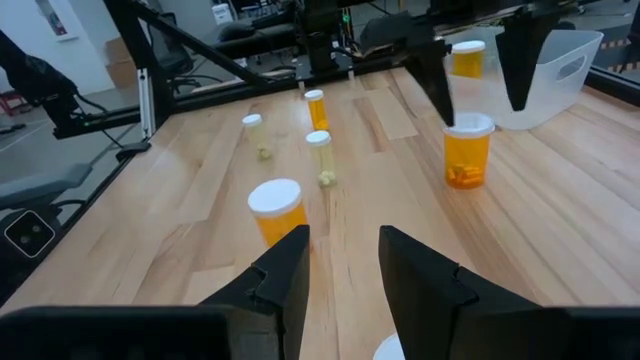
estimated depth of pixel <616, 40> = 294 centimeters.
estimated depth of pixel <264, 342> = 5 centimeters.
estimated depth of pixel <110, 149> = 61 centimeters.
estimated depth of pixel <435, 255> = 8 centimeters.
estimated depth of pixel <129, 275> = 32 centimeters.
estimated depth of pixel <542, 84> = 36 centimeters.
